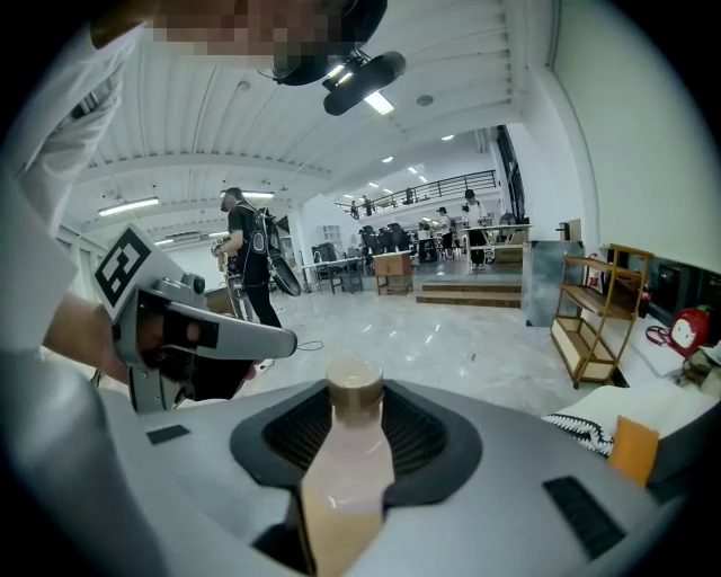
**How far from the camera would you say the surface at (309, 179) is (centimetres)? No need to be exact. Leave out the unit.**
336

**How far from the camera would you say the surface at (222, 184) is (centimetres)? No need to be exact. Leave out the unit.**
251

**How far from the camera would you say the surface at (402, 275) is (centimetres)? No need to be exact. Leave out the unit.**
279

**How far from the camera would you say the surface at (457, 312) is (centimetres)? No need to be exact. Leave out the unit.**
186

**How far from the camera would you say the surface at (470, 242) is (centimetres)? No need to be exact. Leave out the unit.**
264

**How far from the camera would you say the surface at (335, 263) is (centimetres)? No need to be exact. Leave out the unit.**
371

